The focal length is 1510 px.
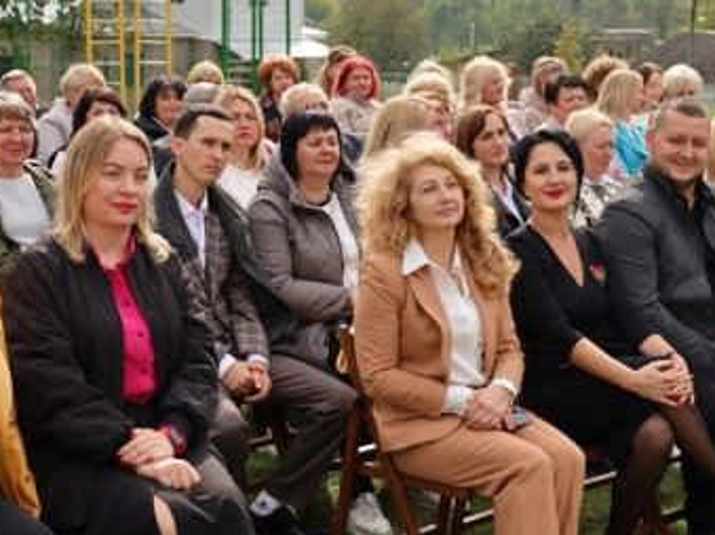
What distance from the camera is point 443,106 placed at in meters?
8.29

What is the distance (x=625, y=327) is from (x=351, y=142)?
3026 millimetres

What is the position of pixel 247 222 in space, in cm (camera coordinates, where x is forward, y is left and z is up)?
(620, 45, 19)

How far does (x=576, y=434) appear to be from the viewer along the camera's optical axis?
5.41 meters

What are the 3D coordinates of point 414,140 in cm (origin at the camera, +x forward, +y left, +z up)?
(518, -20, 44)

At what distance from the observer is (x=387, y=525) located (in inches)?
231

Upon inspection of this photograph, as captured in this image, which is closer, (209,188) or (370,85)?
(209,188)

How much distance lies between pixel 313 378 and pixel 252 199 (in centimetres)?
99

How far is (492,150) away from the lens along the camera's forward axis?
678 centimetres

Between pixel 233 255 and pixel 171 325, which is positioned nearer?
pixel 171 325

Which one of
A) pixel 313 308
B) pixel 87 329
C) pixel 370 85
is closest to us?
pixel 87 329

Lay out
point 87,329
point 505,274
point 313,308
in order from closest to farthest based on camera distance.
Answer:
point 87,329 < point 505,274 < point 313,308

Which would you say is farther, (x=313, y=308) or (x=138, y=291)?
(x=313, y=308)

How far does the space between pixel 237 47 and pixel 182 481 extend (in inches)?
1832

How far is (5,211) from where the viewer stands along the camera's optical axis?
248 inches

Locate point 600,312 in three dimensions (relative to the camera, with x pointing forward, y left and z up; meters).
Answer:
(5.63, -0.91, -0.17)

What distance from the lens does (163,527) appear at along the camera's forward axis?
3998mm

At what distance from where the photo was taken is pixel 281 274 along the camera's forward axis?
20.2ft

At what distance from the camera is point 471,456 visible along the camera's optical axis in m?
4.86

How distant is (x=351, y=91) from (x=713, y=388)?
4.43 meters

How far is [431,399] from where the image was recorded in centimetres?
496

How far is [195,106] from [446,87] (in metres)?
3.05

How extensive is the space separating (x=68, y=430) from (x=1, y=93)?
2.72 metres
